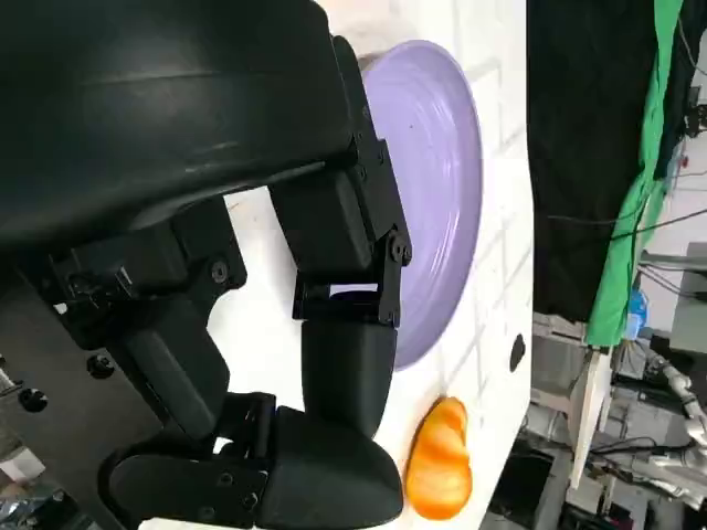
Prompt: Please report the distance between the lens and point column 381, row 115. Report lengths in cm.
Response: 25.4 centimetres

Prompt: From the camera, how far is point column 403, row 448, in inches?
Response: 15.5 inches

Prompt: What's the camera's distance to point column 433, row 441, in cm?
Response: 39.2 centimetres

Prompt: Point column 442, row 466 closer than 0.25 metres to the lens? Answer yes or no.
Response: no

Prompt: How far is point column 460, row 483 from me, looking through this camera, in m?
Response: 0.394 metres

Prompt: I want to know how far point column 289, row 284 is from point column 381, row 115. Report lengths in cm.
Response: 11.2 centimetres

